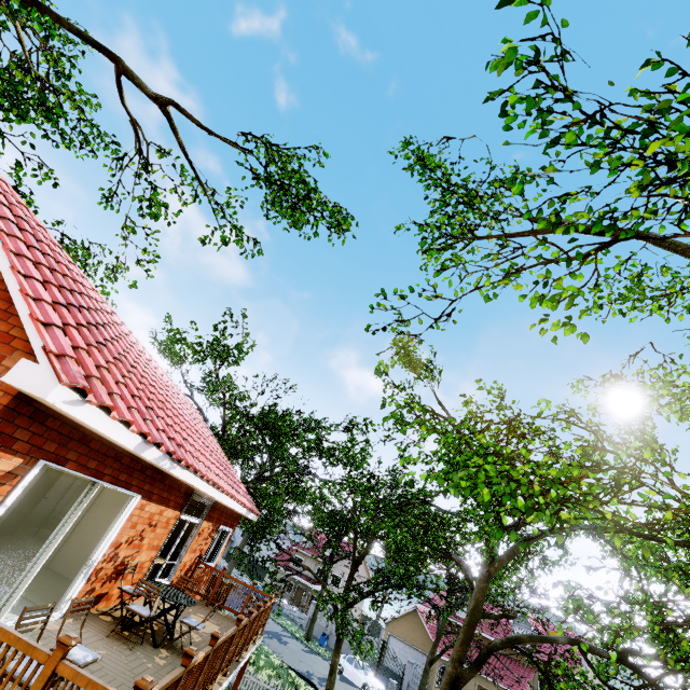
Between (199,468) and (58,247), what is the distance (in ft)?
20.3

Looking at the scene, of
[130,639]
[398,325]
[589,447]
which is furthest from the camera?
[398,325]

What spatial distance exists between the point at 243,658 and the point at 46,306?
8.64 m

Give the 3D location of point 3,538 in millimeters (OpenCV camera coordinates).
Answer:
(-8469, 4803, 8562)

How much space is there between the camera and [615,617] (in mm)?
6371

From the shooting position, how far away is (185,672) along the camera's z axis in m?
3.85

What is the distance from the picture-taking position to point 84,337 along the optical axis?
5488 mm

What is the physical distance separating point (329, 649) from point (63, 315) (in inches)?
1579

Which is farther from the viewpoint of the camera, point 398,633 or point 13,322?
point 398,633

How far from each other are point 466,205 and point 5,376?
924cm

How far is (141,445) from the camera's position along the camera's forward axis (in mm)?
5551

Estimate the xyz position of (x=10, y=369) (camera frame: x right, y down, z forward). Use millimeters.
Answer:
(-4040, 293, 4164)

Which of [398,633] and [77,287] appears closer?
[77,287]

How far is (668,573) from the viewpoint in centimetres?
866

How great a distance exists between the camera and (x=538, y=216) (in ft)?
16.0

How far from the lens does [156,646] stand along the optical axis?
21.4 feet

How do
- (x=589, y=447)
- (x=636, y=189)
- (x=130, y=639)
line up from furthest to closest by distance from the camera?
(x=130, y=639)
(x=589, y=447)
(x=636, y=189)

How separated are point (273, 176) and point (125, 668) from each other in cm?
1155

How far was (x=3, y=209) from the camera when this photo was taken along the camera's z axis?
5.40 meters

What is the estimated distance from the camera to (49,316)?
4395 millimetres

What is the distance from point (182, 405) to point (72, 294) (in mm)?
6539

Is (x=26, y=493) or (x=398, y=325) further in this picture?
(x=398, y=325)

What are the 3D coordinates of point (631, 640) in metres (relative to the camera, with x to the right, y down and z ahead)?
(13.51, 13.97, 16.28)
